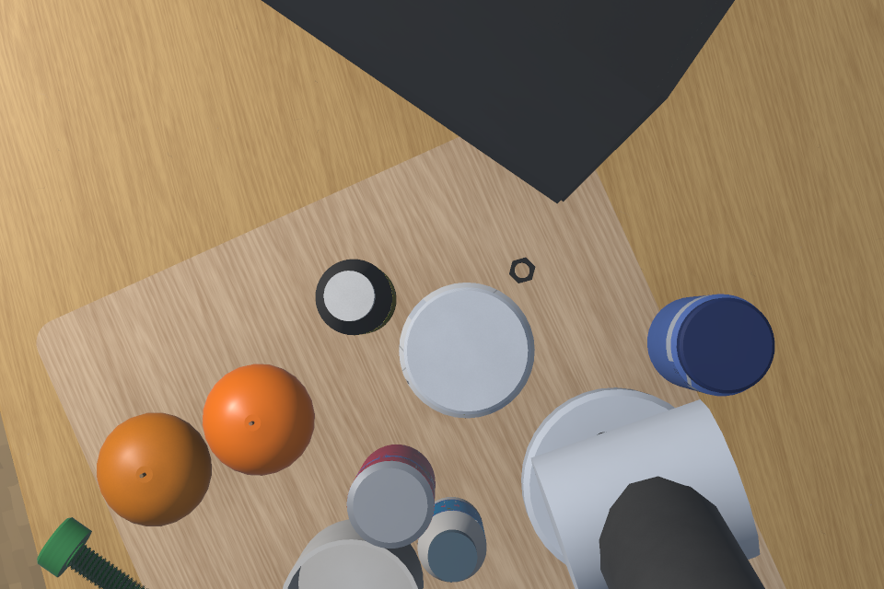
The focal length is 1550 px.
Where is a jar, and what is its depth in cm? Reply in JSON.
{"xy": [711, 344], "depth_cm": 93.1}
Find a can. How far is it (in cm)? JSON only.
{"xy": [392, 497], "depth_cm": 93.2}
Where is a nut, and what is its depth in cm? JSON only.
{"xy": [528, 263], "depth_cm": 105.9}
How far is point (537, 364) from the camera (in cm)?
106.7
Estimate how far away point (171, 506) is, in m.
1.00
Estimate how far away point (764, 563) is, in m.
1.06
